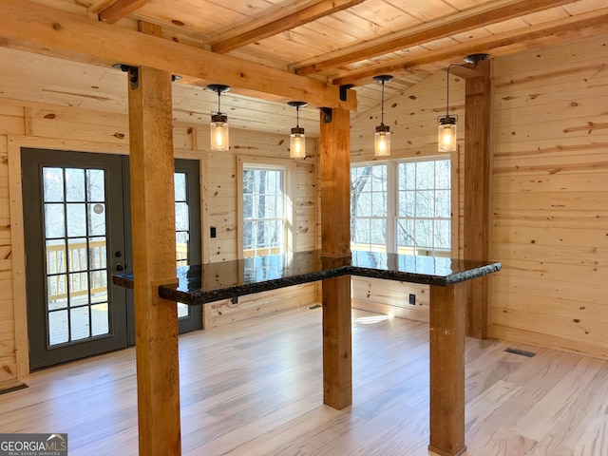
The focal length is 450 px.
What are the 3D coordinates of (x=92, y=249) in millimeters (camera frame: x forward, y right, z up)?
(4168, -1951, -197)

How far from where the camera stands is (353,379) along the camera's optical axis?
11.9ft

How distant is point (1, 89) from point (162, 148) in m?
2.23

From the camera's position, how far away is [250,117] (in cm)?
495

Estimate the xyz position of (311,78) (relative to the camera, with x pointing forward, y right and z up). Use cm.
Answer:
(290, 5, 96)

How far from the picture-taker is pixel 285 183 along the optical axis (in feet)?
19.5

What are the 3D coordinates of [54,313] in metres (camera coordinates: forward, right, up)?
(3.98, -2.20, -0.76)

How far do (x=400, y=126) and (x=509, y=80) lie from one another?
49.7 inches

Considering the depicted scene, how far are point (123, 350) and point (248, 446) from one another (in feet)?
7.36

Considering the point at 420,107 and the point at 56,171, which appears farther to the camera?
the point at 420,107

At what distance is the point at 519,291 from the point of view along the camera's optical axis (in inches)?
176

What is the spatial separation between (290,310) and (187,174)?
88.2 inches

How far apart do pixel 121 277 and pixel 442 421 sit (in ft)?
6.34

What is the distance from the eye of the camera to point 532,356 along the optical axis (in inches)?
160

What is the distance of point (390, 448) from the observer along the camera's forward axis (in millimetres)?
2605

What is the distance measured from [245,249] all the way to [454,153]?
266cm

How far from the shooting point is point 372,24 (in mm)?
2244

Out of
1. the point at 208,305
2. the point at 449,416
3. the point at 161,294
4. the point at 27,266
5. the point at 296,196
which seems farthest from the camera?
the point at 296,196

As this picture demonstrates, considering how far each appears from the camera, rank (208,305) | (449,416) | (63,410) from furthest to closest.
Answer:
(208,305) > (63,410) > (449,416)

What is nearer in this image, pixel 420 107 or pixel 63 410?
pixel 63 410

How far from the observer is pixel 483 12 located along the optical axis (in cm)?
209

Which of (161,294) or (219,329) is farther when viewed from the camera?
(219,329)

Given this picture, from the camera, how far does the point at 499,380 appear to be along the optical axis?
140 inches
